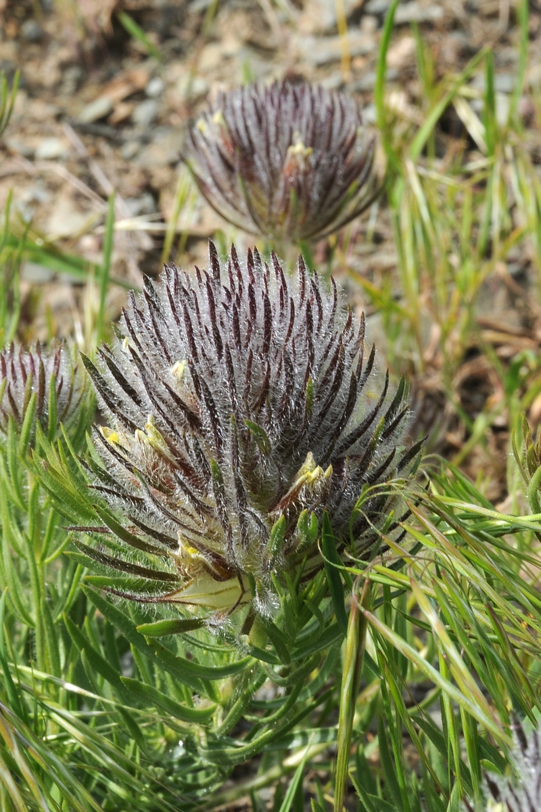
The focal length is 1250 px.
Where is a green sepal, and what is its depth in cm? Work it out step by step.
Pixel: (334, 572)
Endpoints: (324, 512), (344, 636)
Size in the image = sqrt((344 - 324)^2 + (636 - 512)^2) = 126 px
Real size: about 2.3 cm
Depth = focal length * real size / size in the image = 1250 * 2.3 / 126 = 22.8 cm
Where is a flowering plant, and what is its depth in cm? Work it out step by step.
Pixel: (242, 434)
Endpoints: (206, 606), (274, 256)
Size in the image = sqrt((274 - 206)^2 + (606 - 256)^2) = 357 px
Real size: about 6.6 cm
Depth = focal length * real size / size in the image = 1250 * 6.6 / 357 = 23.1 cm
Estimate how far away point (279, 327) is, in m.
0.233
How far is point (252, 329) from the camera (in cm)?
23.1
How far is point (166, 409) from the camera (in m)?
0.232
